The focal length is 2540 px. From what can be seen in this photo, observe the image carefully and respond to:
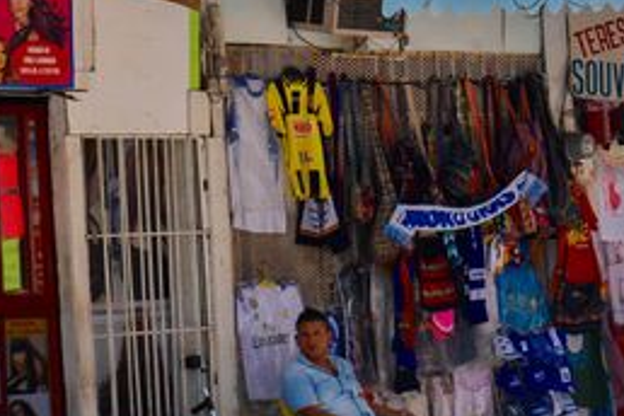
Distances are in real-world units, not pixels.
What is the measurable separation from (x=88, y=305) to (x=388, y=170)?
2352 millimetres

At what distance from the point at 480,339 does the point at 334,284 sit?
1210 mm

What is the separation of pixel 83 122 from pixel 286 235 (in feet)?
5.52

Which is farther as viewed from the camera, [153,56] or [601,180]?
[601,180]

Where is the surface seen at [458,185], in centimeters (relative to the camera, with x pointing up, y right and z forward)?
(13, 86, 1487)

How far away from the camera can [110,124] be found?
43.0 ft

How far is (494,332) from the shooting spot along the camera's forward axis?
1524cm

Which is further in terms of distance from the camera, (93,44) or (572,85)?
(572,85)

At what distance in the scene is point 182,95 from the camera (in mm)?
13487

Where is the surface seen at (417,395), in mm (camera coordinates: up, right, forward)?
(-1098, 616, 14875)

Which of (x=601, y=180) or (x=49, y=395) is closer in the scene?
(x=49, y=395)

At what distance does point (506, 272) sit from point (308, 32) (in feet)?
6.98

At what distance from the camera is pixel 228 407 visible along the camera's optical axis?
44.8ft

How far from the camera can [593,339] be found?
16158 millimetres

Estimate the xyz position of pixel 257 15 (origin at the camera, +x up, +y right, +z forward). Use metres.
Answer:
(1.06, -0.30, 14.02)

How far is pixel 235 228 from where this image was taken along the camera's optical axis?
1384 cm

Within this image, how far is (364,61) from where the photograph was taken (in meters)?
14.7

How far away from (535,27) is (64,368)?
4256mm

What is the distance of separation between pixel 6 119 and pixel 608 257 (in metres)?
4.67

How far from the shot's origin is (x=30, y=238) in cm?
1325

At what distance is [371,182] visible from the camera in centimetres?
1451
